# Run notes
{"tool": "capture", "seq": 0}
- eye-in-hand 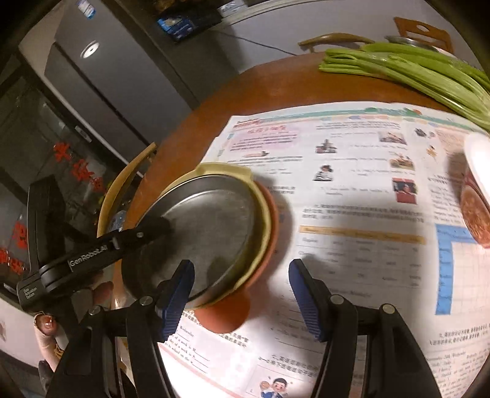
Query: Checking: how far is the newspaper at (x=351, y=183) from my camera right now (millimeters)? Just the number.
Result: 149
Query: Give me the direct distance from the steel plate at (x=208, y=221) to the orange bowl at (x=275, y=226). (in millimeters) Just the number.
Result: 62
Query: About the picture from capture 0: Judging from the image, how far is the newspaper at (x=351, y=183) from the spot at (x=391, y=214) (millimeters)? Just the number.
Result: 47
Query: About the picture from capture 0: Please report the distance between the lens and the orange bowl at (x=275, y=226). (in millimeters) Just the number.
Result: 133
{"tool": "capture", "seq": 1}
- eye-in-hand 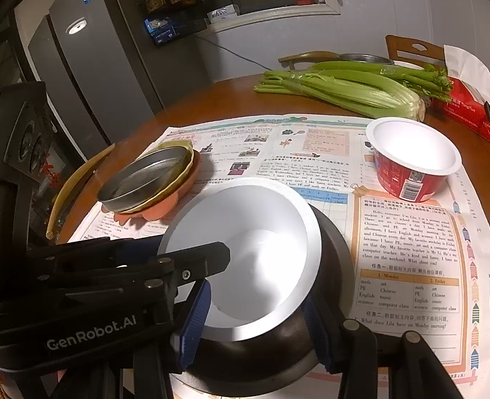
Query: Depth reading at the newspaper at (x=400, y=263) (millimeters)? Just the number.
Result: 135
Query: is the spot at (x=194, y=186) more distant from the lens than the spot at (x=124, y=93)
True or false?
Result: False
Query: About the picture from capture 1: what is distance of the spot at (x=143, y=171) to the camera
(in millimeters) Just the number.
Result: 319
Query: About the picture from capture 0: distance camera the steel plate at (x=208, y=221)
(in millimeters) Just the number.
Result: 165
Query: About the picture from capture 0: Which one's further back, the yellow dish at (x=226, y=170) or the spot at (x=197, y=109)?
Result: spot at (x=197, y=109)
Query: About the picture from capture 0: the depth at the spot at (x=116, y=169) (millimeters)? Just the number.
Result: 1378
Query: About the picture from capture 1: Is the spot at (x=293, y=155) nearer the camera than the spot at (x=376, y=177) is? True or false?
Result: False
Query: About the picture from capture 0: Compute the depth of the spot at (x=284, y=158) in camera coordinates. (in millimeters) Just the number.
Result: 205
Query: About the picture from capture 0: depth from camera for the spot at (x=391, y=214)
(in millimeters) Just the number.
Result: 118
